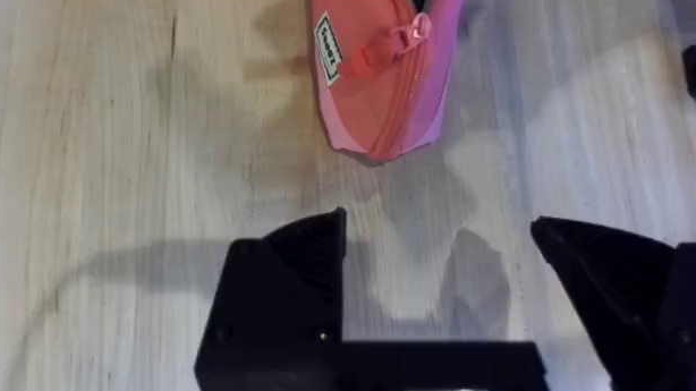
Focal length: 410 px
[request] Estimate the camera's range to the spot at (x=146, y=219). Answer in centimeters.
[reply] Estimated at 24.5 cm.
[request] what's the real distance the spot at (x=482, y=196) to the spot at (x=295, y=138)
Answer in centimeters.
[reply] Close to 13.6 cm.
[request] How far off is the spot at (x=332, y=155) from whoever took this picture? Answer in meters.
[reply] Its depth is about 0.277 m.
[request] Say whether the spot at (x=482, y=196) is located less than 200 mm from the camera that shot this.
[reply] Nope.
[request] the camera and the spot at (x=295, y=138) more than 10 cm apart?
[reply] Yep.
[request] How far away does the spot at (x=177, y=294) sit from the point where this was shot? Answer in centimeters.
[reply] I'd say 23.9 cm.
